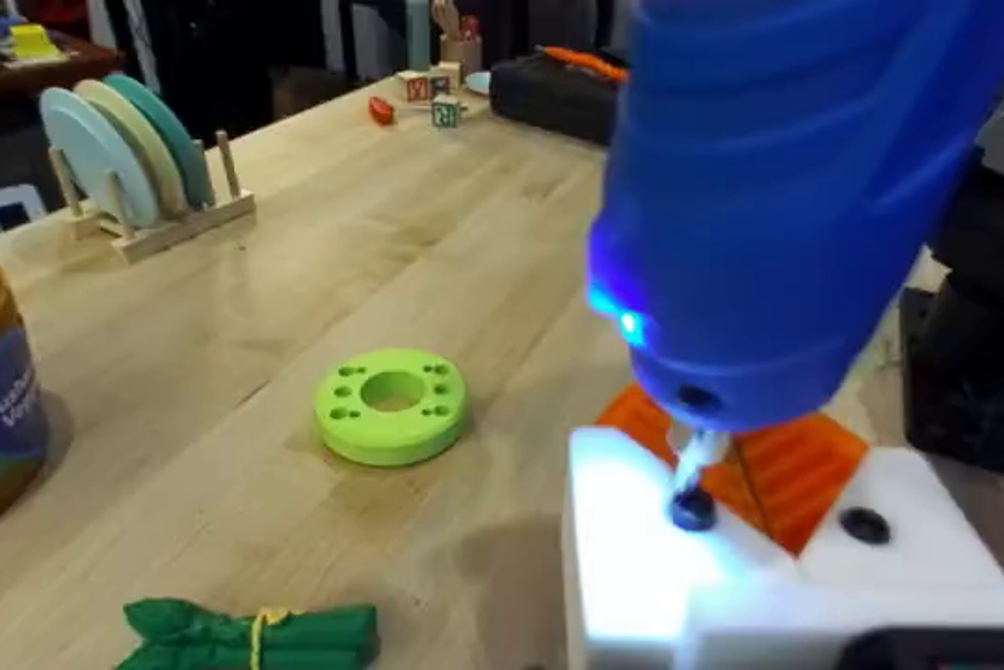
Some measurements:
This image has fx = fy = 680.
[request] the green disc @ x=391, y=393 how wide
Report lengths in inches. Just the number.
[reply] 3.3
